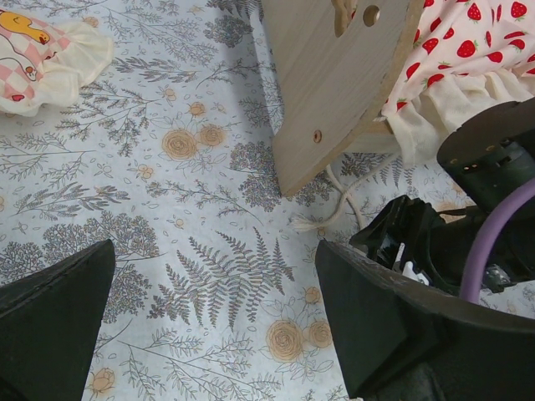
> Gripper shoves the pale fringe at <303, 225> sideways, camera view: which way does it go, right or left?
Right
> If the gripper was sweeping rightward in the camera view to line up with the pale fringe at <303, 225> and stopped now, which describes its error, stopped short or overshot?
Stopped short
